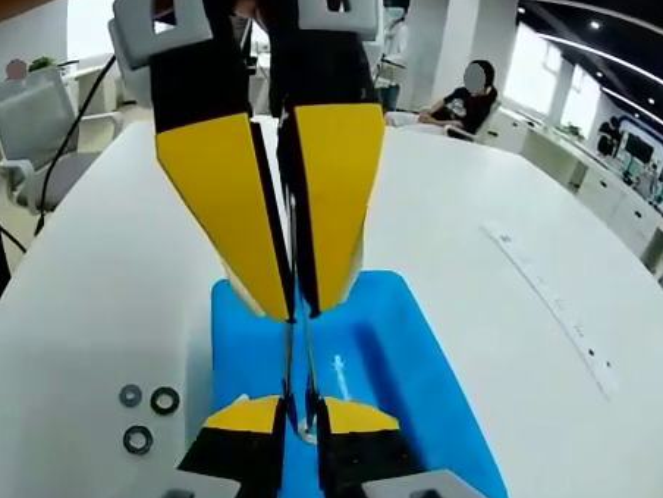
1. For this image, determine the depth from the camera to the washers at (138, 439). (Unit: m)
Estimated at 0.128 m.
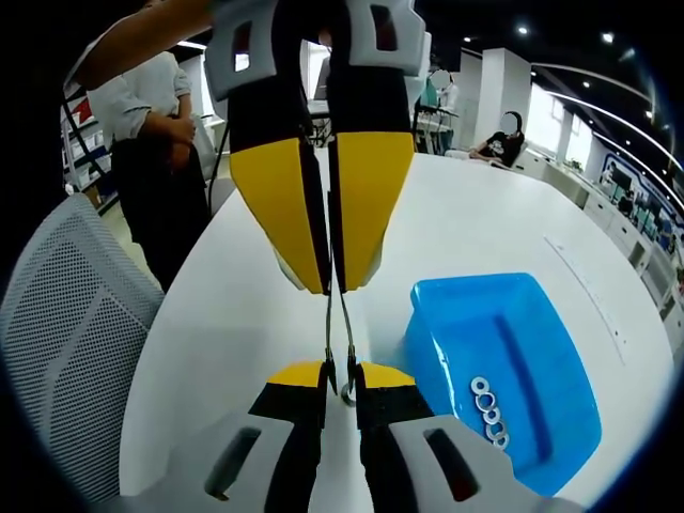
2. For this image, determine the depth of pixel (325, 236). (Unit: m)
Estimated at 0.071 m.
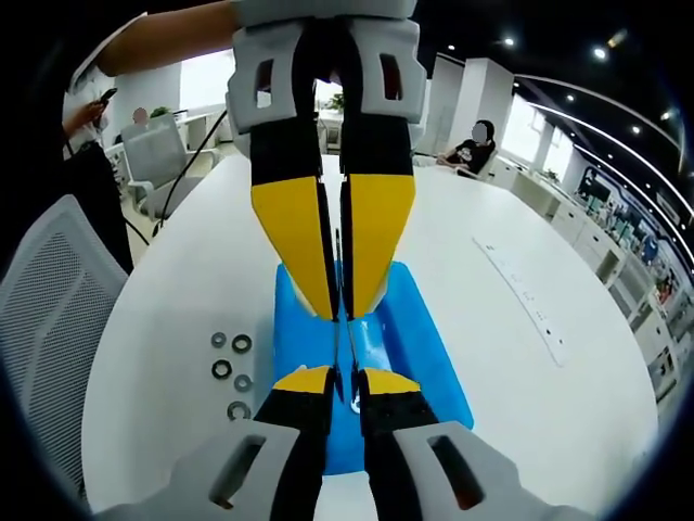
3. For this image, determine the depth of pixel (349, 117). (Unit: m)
Estimated at 0.066 m.
